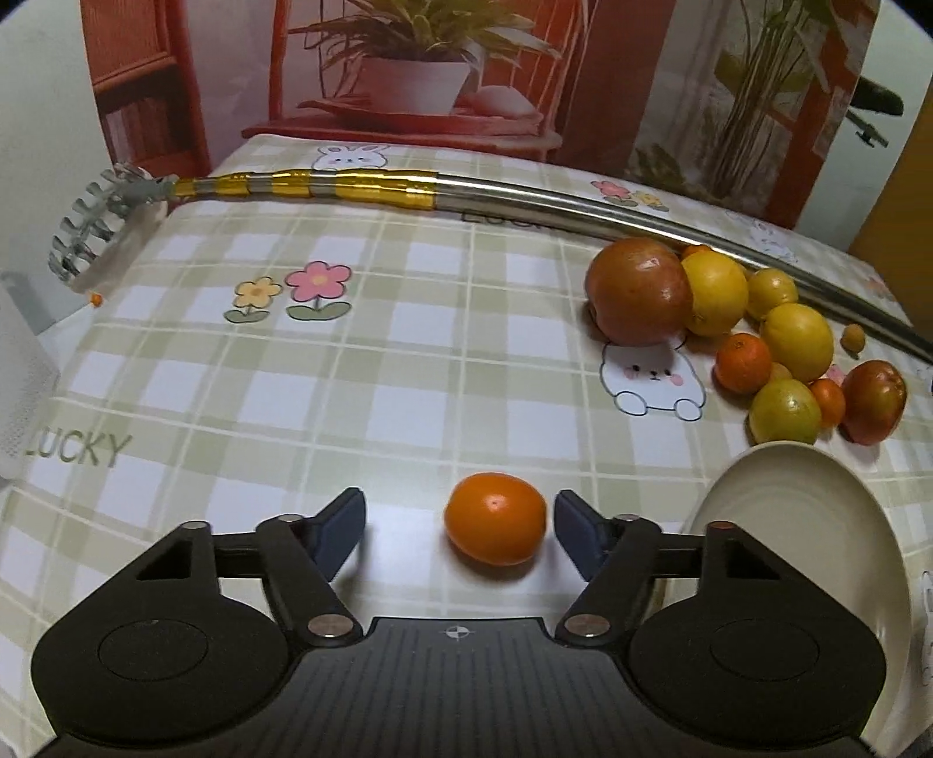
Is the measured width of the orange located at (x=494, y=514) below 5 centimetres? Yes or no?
yes
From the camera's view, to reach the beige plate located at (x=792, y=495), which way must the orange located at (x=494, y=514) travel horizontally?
right
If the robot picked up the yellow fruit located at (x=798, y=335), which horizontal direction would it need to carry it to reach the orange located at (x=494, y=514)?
left
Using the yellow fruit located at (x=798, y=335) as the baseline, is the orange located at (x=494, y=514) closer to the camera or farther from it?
closer
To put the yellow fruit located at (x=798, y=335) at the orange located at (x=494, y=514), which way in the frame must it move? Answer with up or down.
down
